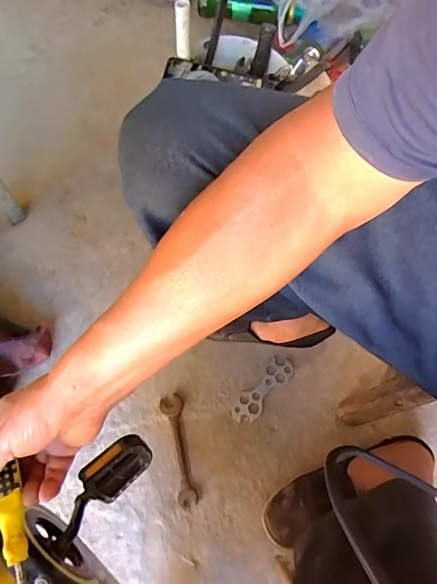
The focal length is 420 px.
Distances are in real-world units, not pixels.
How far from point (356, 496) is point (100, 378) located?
1.306ft

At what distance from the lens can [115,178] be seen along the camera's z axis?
77.3 cm

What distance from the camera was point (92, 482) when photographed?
50.2 centimetres

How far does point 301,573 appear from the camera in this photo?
1.596 feet

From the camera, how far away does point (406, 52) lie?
7.08 inches

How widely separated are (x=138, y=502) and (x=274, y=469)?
21.0 centimetres

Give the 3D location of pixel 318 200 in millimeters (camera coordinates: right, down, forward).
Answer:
(57, -52, 237)

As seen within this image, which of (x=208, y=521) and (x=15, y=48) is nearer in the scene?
(x=208, y=521)

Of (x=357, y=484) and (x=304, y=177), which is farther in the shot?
(x=357, y=484)

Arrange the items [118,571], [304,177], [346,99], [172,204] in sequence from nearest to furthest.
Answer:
1. [346,99]
2. [304,177]
3. [172,204]
4. [118,571]

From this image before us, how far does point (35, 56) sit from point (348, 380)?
0.881 metres

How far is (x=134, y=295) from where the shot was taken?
28.5 cm

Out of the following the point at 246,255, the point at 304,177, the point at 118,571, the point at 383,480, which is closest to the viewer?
the point at 304,177

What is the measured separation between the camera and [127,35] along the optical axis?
2.978 ft

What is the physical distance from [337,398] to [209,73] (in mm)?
537

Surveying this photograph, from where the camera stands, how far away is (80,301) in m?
0.699

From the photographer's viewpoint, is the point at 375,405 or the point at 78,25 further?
the point at 78,25

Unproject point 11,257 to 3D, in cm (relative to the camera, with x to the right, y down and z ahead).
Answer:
(-35.7, -5.9, 72.2)

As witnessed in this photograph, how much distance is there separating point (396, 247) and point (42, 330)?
536 mm

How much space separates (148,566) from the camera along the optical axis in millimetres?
593

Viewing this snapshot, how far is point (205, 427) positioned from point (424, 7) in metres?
0.589

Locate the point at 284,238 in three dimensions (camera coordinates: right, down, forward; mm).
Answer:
(39, -32, 247)

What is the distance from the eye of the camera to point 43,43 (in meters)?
0.858
